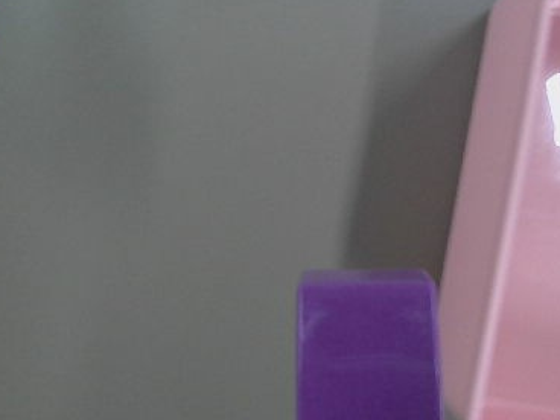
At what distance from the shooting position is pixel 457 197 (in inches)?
15.25

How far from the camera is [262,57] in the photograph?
389mm

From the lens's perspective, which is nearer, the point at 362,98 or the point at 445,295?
the point at 445,295

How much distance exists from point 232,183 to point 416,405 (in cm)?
25.3

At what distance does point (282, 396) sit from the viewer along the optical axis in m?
0.373

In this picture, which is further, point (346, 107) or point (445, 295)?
point (346, 107)

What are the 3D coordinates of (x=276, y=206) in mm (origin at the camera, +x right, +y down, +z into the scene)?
(-2, -2, 382)

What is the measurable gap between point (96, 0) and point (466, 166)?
216 mm

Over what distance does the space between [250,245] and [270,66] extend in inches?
3.88

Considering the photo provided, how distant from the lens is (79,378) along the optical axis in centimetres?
36.8

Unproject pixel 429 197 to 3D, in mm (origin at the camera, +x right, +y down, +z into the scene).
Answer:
(83, -7, 388)

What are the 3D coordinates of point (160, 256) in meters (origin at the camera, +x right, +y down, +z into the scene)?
(-0.063, 0.025, 0.376)

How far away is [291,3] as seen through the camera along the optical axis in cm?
39.3

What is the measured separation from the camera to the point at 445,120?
1.286ft

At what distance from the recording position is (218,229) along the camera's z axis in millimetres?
379

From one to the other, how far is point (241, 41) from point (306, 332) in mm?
269

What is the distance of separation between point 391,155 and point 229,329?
129mm

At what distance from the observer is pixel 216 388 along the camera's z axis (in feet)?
1.221

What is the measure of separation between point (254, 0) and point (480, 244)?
0.594ft

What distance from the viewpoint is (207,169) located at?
382 mm
